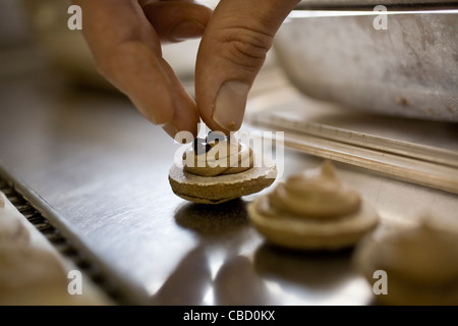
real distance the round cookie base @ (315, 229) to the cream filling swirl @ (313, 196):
1.0 centimeters.
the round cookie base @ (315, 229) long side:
3.4 centimeters.
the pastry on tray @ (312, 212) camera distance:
21.7 centimeters.
